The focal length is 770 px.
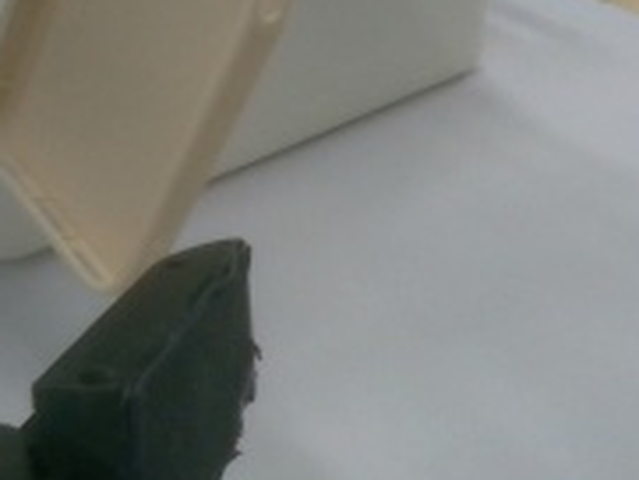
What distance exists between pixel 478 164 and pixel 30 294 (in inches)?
7.36

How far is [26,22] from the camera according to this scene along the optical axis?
0.230 meters

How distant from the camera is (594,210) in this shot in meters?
0.303

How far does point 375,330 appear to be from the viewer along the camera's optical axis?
0.882 ft

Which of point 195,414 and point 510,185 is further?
point 510,185

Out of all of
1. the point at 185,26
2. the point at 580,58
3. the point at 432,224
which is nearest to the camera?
the point at 185,26

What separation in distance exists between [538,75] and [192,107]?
254 mm

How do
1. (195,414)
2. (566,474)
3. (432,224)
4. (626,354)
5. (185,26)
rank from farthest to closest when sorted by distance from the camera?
(432,224) > (626,354) > (566,474) > (185,26) > (195,414)

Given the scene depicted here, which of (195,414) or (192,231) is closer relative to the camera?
(195,414)

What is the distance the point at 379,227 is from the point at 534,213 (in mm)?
64

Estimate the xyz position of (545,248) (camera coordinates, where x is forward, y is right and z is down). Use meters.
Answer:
(0.290, 0.088, 0.003)

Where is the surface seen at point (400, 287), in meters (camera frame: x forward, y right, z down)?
(0.282, 0.031, 0.018)

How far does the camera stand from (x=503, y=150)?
34.1 cm

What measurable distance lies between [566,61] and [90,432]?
0.379 meters

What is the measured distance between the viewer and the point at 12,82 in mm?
238

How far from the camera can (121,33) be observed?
8.14 inches

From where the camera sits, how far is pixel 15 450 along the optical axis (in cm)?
6.8

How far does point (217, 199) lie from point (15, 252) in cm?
7.8

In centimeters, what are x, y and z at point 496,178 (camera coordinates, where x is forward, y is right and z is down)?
(32.7, 7.7, -2.7)

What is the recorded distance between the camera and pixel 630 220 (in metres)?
0.296

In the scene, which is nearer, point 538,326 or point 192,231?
point 538,326

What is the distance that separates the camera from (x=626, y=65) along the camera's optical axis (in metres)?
0.391

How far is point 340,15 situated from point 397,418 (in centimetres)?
17.8
